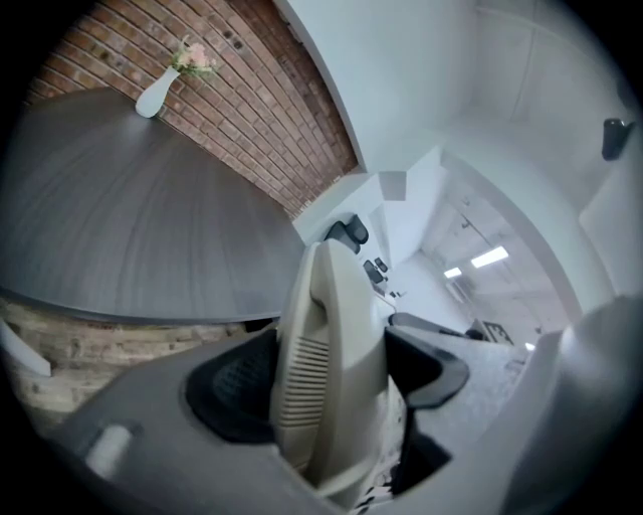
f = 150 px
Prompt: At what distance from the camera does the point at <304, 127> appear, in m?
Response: 0.752 m

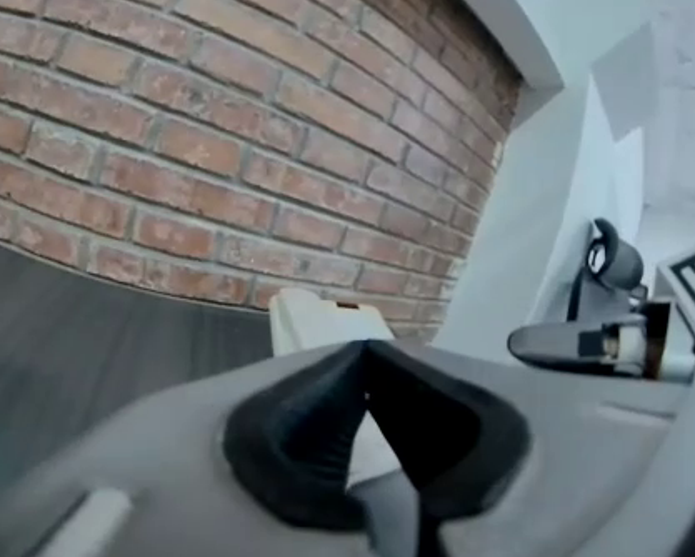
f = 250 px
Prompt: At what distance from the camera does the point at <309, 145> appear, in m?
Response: 0.342 m

